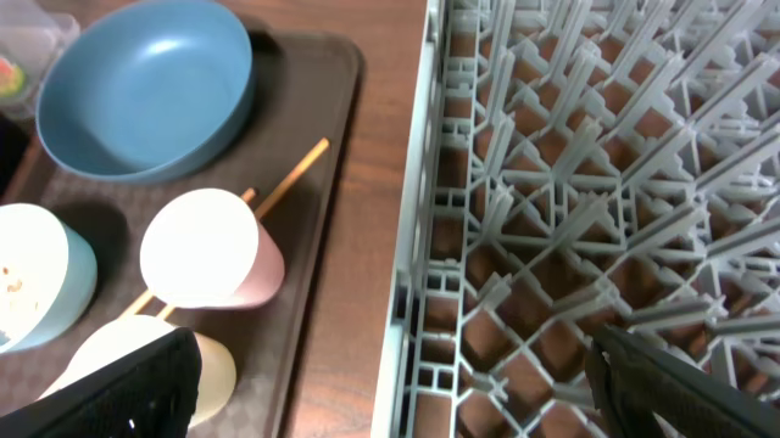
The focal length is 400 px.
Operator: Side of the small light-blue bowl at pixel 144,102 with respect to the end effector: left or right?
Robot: left
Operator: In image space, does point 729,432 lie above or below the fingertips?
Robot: below
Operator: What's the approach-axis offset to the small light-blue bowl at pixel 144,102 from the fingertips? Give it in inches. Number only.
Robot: 13.3
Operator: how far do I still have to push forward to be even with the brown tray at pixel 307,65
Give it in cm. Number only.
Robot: 35.5
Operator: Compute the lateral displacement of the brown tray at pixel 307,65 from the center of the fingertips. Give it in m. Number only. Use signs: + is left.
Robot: +0.082
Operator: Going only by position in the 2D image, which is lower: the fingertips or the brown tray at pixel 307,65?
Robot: the fingertips
